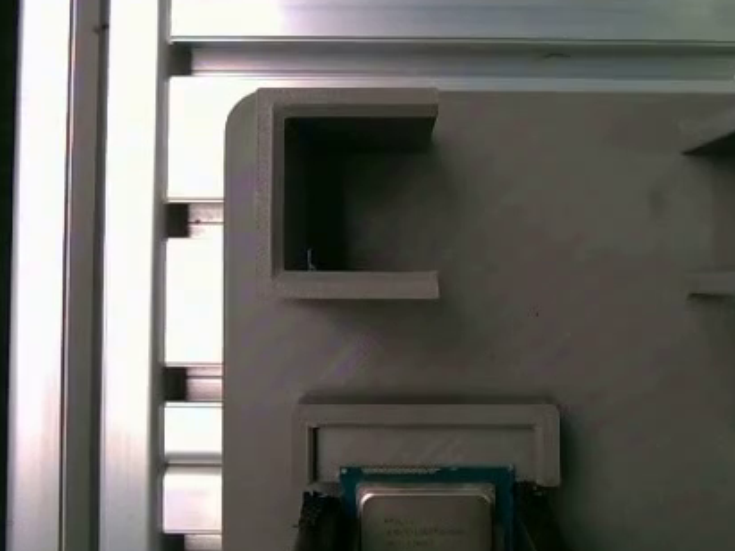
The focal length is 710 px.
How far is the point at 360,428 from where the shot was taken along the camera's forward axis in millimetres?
157

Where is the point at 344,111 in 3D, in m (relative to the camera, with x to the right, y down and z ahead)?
(-0.004, -0.030, 0.128)

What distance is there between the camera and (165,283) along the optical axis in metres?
0.175

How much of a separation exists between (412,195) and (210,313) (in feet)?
0.186

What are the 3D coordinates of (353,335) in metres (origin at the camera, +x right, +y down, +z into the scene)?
(-0.003, 0.014, 0.166)

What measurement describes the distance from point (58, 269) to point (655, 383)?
14.5cm

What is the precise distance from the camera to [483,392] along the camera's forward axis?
0.165 meters

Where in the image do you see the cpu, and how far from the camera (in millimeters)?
(424, 544), 146 millimeters

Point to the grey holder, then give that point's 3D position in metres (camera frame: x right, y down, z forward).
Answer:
(617, 342), at (0.058, 0.016, 0.164)

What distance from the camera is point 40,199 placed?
0.174 meters

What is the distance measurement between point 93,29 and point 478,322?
0.119 metres

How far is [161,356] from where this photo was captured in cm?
17.5

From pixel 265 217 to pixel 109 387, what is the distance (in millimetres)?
76

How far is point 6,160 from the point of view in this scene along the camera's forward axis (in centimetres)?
103.6

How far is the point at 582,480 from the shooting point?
165 mm

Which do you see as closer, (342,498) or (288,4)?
(342,498)

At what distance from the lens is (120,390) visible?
0.175 meters
